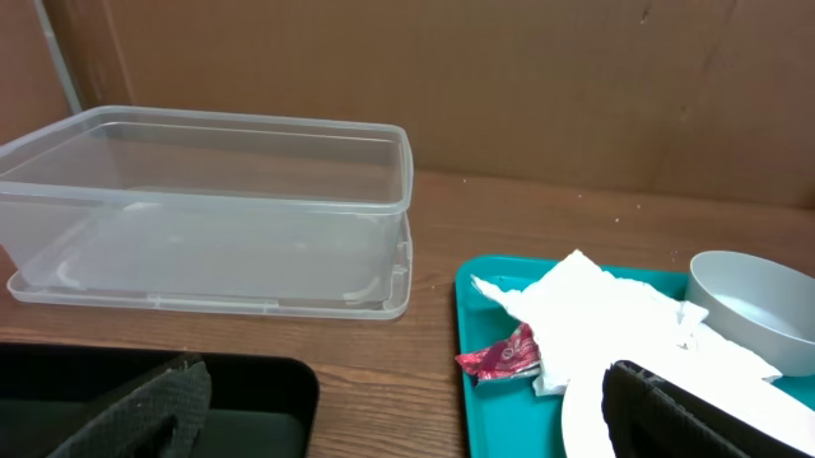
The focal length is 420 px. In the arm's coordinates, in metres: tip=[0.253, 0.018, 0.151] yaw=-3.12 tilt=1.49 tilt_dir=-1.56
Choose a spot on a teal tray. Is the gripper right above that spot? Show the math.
Teal tray: pixel (513, 419)
Spot straight below the gripper: below the picture
Offset right in the picture ≈ 0.084 m
Offset up in the picture ≈ 0.103 m
Picture right, in the arm's axes = (cos(yaw), sin(yaw)) = (cos(-3.12), sin(-3.12)) = (-1.000, -0.022)
Picture up, in the arm's axes = (-sin(yaw), cos(yaw)) = (0.022, -1.000)
Move = offset right × picture right + offset up × picture up = 0.084 × (-1.000, -0.022) + 0.103 × (0.022, -1.000) = (-0.082, -0.105) m
Goal = tip + move = (0.253, 0.018) + (-0.082, -0.105) = (0.171, -0.087) m
Length of the move = √((-0.082)² + (-0.105)²) = 0.133 m
Lined up (within 0.02 m)? 0.133 ≥ 0.02, so no
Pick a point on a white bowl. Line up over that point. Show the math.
White bowl: pixel (757, 294)
Spot straight below the gripper: below the picture
Offset right in the picture ≈ 0.337 m
Offset up in the picture ≈ 0.232 m
Picture right, in the arm's axes = (cos(yaw), sin(yaw)) = (cos(-3.12), sin(-3.12)) = (-1.000, -0.022)
Picture up, in the arm's axes = (-sin(yaw), cos(yaw)) = (0.022, -1.000)
Move = offset right × picture right + offset up × picture up = 0.337 × (-1.000, -0.022) + 0.232 × (0.022, -1.000) = (-0.332, -0.239) m
Goal = tip + move = (0.253, 0.018) + (-0.332, -0.239) = (-0.079, -0.221) m
Length of the move = √((-0.332)² + (-0.239)²) = 0.409 m
Already lined up (within 0.02 m)? 0.409 ≥ 0.02, so no
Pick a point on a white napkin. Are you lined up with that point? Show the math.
White napkin: pixel (599, 316)
Spot straight below the gripper: below the picture
Offset right in the picture ≈ 0.167 m
Offset up in the picture ≈ 0.186 m
Picture right, in the arm's axes = (cos(yaw), sin(yaw)) = (cos(-3.12), sin(-3.12)) = (-1.000, -0.022)
Picture up, in the arm's axes = (-sin(yaw), cos(yaw)) = (0.022, -1.000)
Move = offset right × picture right + offset up × picture up = 0.167 × (-1.000, -0.022) + 0.186 × (0.022, -1.000) = (-0.163, -0.190) m
Goal = tip + move = (0.253, 0.018) + (-0.163, -0.190) = (0.090, -0.172) m
Length of the move = √((-0.163)² + (-0.190)²) = 0.250 m
Lined up (within 0.02 m)? 0.250 ≥ 0.02, so no
